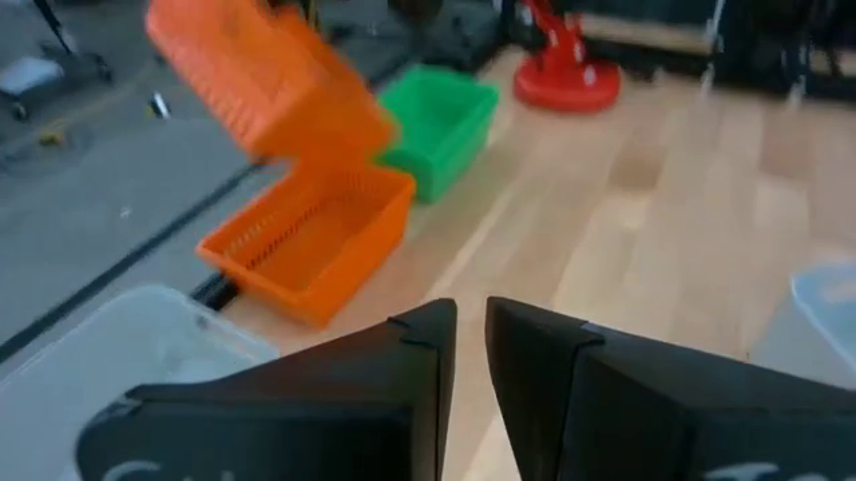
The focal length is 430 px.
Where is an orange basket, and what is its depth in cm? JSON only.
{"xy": [308, 241], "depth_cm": 41.5}
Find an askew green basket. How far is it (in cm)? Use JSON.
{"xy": [442, 106], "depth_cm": 52.3}
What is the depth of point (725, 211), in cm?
45.2
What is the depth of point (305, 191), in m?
0.41
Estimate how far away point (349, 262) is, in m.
0.34
